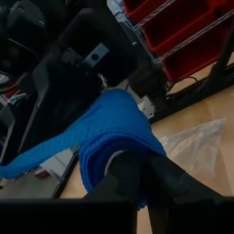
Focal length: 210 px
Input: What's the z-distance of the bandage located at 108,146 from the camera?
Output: roughly 9.9 cm
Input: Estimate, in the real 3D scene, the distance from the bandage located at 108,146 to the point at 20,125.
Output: roughly 12.4 cm
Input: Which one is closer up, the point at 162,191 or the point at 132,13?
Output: the point at 162,191
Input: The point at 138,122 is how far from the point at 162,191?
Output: roughly 5.0 cm
